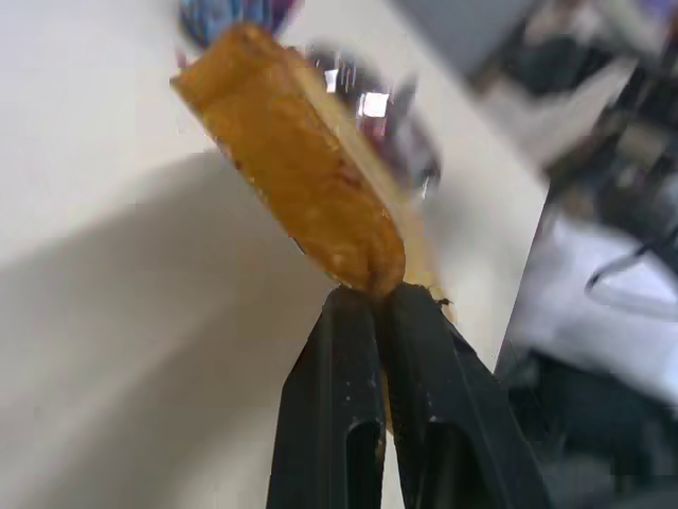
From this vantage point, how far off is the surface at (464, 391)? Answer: approx. 62 millimeters
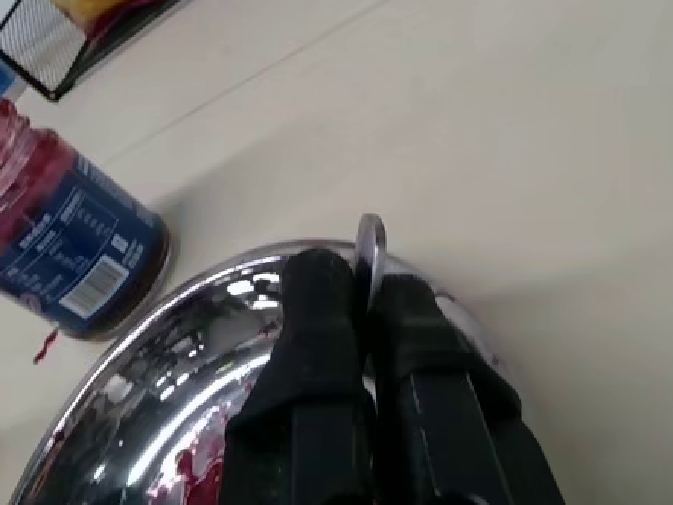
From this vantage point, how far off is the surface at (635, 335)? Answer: approx. 117 millimeters
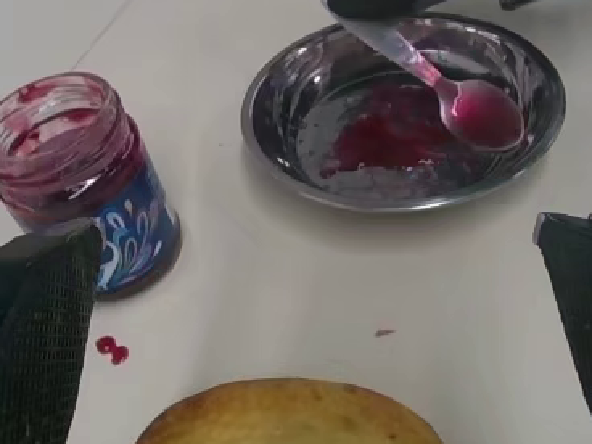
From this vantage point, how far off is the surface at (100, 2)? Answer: approx. 455 millimeters
